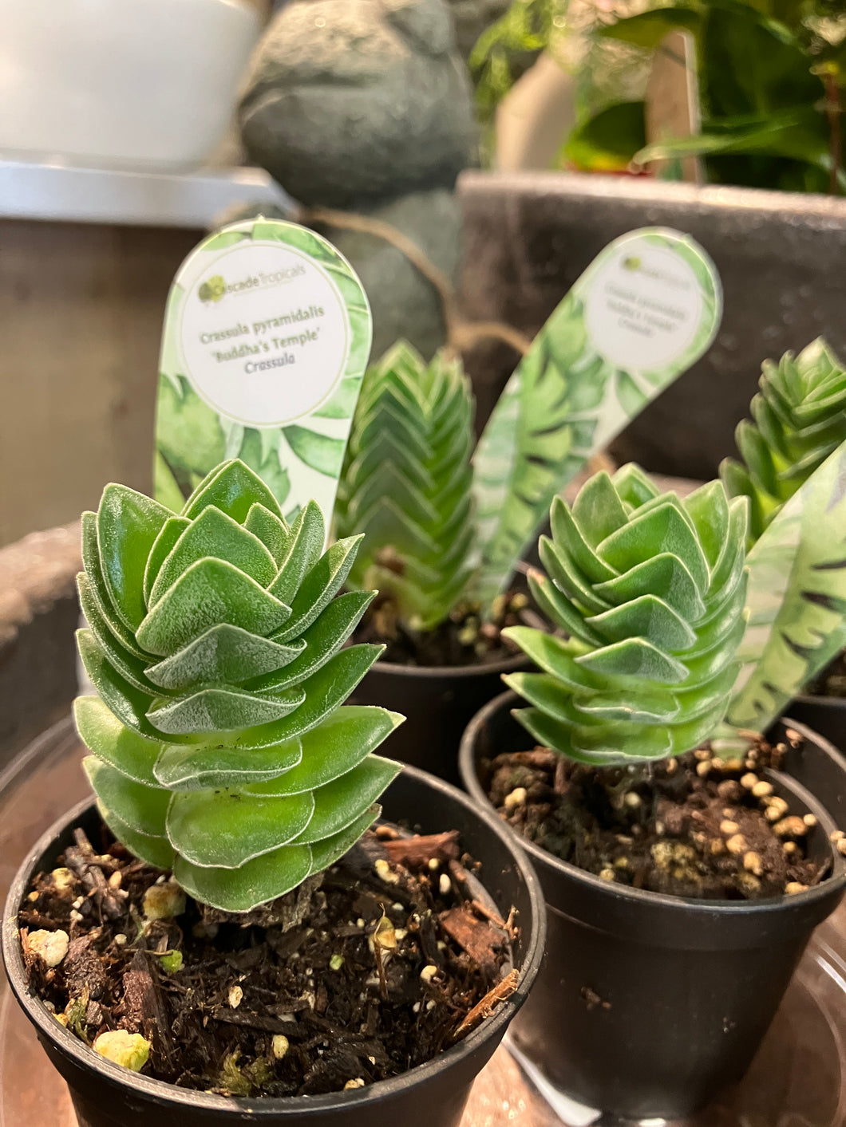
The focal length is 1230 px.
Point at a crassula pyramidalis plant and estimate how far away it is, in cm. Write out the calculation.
Position in the image: (228, 687)
Opposite edges: (194, 491), (265, 900)
Size in pixels = sqrt((265 - 194)**2 + (900 - 491)**2) = 415 px
Physical size ~ 4.5 cm
Depth = focal length * physical size / size in pixels = 1230 * 4.5 / 415 = 13.3 cm
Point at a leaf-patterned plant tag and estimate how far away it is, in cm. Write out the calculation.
Position in the image: (589, 380)
Opposite edges: (480, 596), (690, 238)
Size in pixels = sqrt((690 - 480)**2 + (596 - 238)**2) = 415 px
Physical size ~ 7.1 cm
Depth = focal length * physical size / size in pixels = 1230 * 7.1 / 415 = 21.0 cm
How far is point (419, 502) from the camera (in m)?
0.216
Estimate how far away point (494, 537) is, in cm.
22.5
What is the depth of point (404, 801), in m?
0.167
